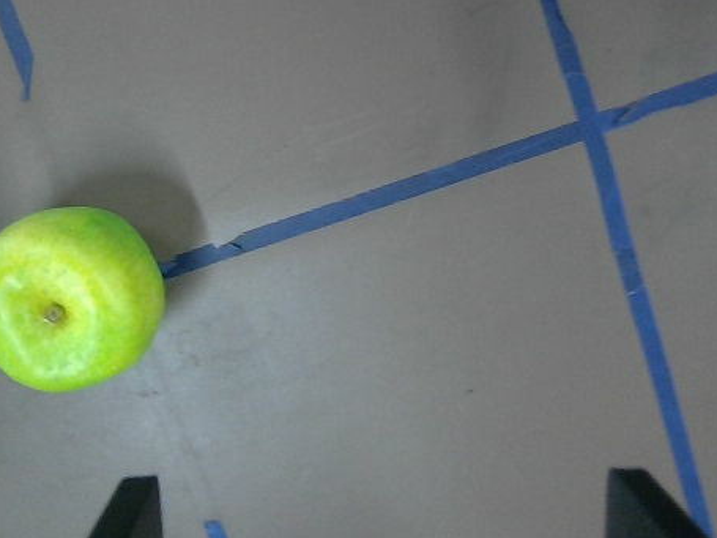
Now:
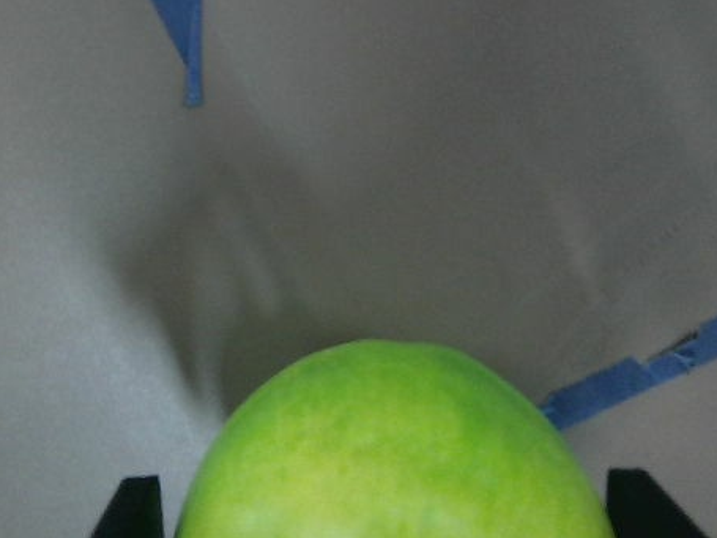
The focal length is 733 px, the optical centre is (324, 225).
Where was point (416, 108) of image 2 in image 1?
[122, 116]
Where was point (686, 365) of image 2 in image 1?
[238, 251]
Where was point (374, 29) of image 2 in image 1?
[106, 80]
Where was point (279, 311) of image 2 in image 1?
[57, 197]
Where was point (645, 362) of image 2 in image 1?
[219, 247]
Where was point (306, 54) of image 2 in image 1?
[78, 87]
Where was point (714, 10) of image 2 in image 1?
[249, 93]
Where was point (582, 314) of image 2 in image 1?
[191, 219]
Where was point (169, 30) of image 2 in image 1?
[23, 69]
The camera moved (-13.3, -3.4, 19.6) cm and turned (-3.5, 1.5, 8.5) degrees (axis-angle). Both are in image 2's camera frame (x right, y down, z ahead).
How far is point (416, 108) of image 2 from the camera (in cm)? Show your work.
Same point in image 1: (122, 116)
Lens distortion: small
Corrected for the turn = (122, 116) rotated by (3.5, -1.5, -8.5) degrees = (82, 102)
Disparity in x = 82 - 416 = -334 px
Pixels from centre = 82 - 324 = -242 px
Depth = (focal length * move right - pixels from centre * move ahead) / disparity = (733 * (-13.3) - (-242) * 19.6) / (-334) = (-9748.9 - (-4743.2)) / (-334) = -5005.7 / (-334) = 15.0 cm
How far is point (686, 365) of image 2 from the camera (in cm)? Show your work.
Same point in image 1: (238, 251)
Lens distortion: small
Corrected for the turn = (238, 251) rotated by (3.5, -1.5, -8.5) degrees = (220, 220)
Disparity in x = 220 - 686 = -466 px
Pixels from centre = 220 - 324 = -104 px
Depth = (focal length * move right - pixels from centre * move ahead) / disparity = (733 * (-13.3) - (-104) * 19.6) / (-466) = (-9748.9 - (-2038.4)) / (-466) = -7710.5 / (-466) = 16.5 cm
